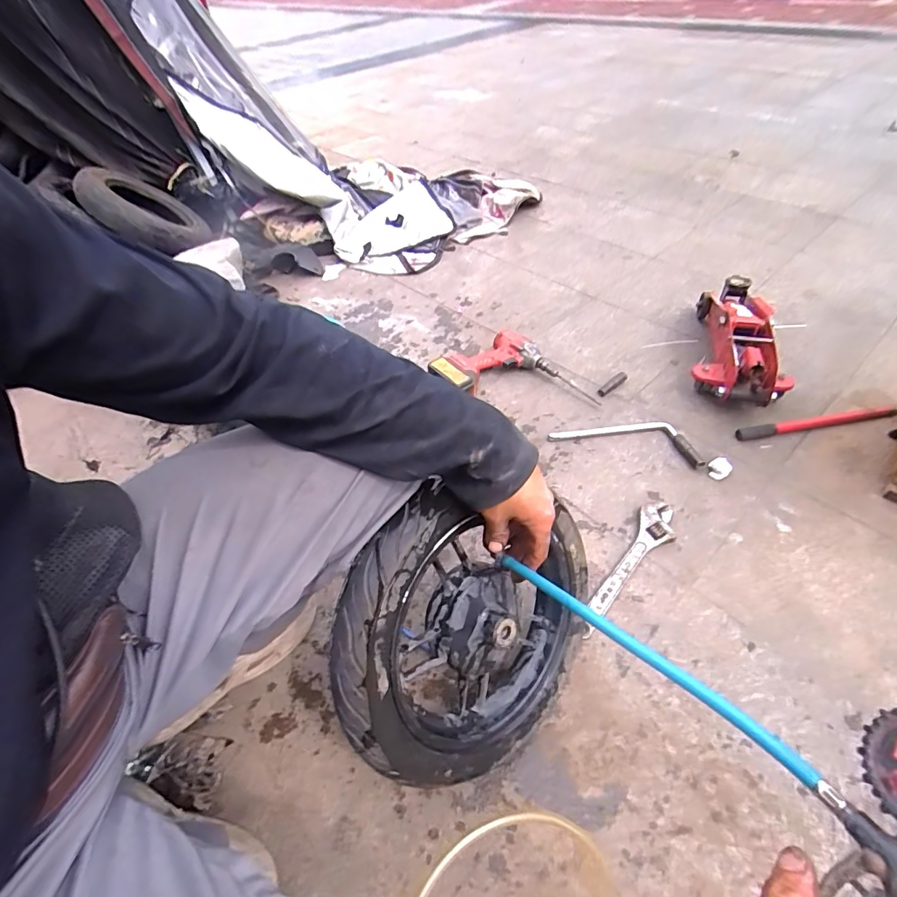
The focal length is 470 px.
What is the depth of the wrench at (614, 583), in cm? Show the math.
Opposite edges: (664, 503), (603, 615)
Physical span parallel to the image plane ≈ 20.3 cm
Apparent span = sqrt((664 - 603)^2 + (615 - 503)^2) = 128 px
Distance from the camera = focal length * physical span / apparent span = 470 * 20.3 / 128 = 74.5 cm
